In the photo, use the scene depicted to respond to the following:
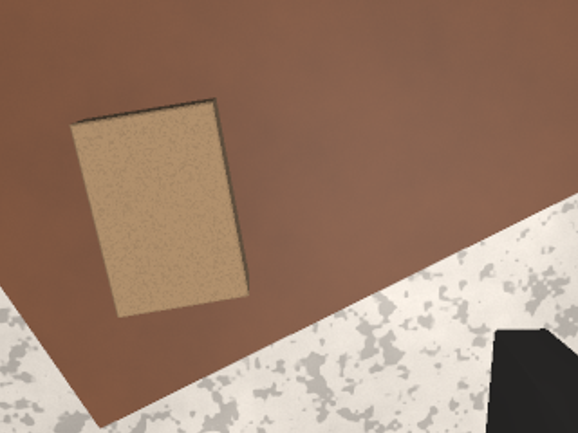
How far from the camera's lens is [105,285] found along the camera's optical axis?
246 mm

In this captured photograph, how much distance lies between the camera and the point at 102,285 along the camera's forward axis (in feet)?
0.808

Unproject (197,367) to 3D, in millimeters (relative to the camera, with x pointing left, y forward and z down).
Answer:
(40, 259, 67)

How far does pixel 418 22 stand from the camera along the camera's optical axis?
0.223 metres

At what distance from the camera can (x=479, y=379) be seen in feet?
0.884

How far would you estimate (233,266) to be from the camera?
225mm

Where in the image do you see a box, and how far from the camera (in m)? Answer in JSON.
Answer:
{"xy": [163, 206], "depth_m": 0.217}

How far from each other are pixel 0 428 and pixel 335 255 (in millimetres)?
169

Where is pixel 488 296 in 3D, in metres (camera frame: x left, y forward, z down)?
(-0.088, 0.258, 0.035)

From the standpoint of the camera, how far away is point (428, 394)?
0.886ft

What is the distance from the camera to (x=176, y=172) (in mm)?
214

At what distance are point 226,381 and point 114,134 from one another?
0.122 metres

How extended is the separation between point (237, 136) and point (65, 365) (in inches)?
4.96

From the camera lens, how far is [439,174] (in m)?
0.241
